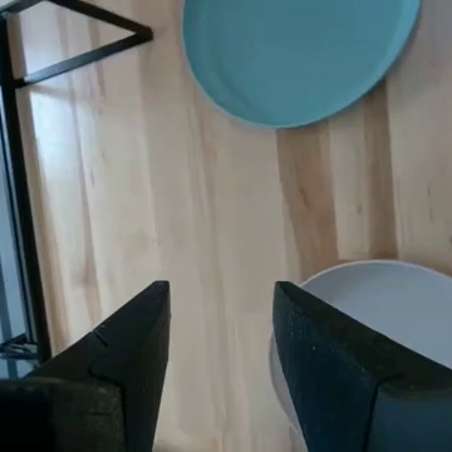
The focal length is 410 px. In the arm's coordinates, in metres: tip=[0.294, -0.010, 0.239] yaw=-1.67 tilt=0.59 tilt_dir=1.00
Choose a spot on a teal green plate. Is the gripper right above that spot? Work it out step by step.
Teal green plate: at (289, 57)
Spot straight below the gripper: (365, 228)
Gap right in the picture ≈ -0.061 m
Gap up in the picture ≈ 0.139 m
Picture right, in the arm's axes = (cos(yaw), sin(yaw)) = (cos(-1.67), sin(-1.67)) = (-0.099, -0.995)
Picture up, in the arm's axes = (-sin(yaw), cos(yaw)) = (0.995, -0.099)
Move = gap right · picture right + gap up · picture up = -0.061 · (-0.099, -0.995) + 0.139 · (0.995, -0.099) = (0.144, 0.047) m
Target = tip + move = (0.294, -0.010) + (0.144, 0.047) = (0.438, 0.037) m
Distance to move = √(0.144² + 0.047²) = 0.151 m
Lined up (within 0.02 m)? 0.151 ≥ 0.02, so no
